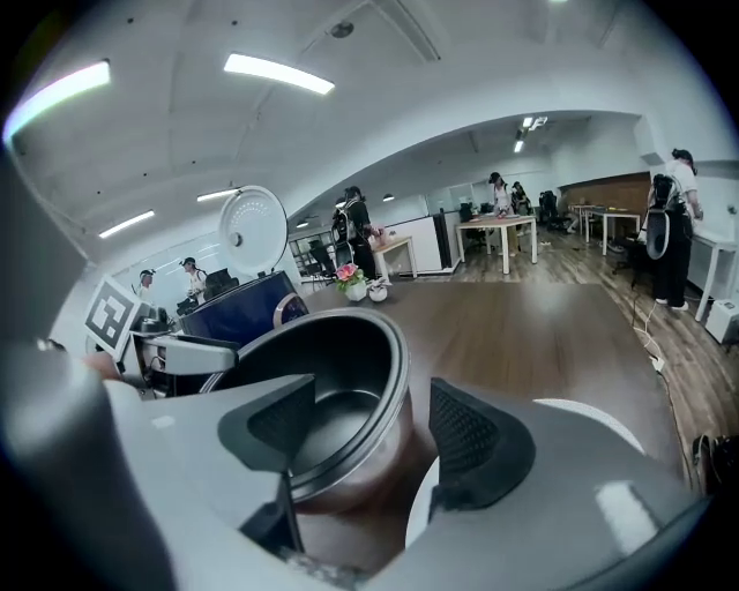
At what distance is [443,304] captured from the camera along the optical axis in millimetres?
464

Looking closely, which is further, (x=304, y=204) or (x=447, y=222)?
(x=304, y=204)

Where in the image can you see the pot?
(336, 345)

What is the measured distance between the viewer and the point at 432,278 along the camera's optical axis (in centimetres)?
275.2

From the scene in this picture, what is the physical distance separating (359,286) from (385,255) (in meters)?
2.519

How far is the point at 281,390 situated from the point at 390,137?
330.7 cm

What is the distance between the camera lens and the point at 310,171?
337.7cm

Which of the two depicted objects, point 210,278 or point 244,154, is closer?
point 210,278

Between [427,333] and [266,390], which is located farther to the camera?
[427,333]

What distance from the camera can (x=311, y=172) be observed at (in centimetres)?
338.3

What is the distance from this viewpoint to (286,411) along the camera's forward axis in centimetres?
6.9

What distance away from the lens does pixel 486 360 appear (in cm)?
24.9

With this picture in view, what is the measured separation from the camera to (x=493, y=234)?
3.164 metres

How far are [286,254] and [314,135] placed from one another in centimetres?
357.4

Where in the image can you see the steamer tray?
(592, 414)

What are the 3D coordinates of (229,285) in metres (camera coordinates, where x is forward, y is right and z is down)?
(1.778, -1.765, -0.087)

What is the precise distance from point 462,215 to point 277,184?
4.967 metres

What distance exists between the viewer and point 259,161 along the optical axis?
127.28 inches

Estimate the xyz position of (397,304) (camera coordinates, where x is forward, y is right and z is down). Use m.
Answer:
(0.545, 0.076, 0.036)
